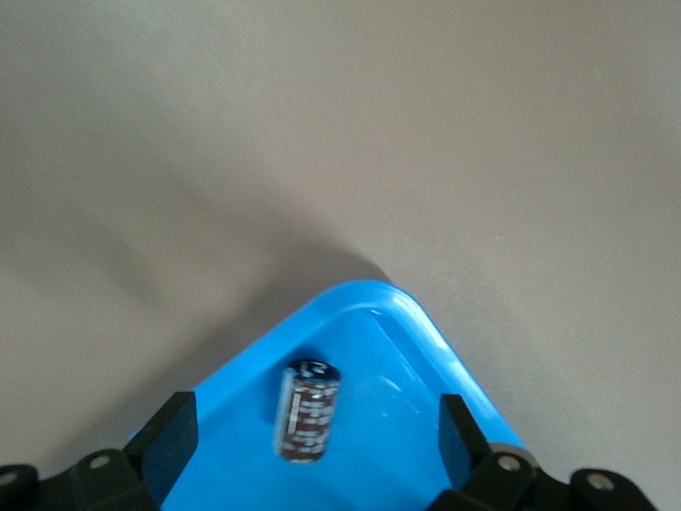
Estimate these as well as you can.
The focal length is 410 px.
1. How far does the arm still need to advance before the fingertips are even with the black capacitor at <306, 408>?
3.8 cm.
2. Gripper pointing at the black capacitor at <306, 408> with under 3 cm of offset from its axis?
Yes.
